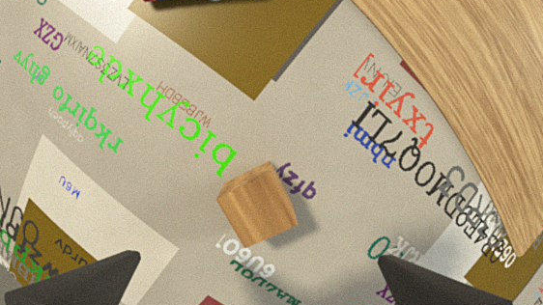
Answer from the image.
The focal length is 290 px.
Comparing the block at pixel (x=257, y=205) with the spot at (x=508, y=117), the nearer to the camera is the block at pixel (x=257, y=205).
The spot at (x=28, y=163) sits 160 millimeters from the camera.
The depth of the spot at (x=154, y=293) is 178 millimeters.
